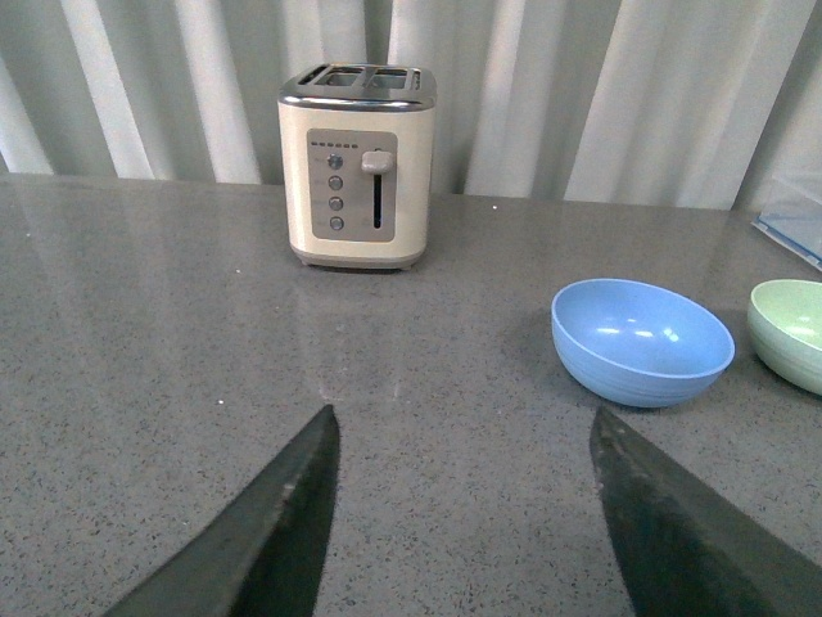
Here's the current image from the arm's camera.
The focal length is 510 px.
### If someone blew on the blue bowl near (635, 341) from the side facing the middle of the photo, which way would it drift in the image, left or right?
right

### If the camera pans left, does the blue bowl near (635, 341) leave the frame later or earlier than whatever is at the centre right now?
earlier

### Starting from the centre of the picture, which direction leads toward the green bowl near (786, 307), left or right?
right

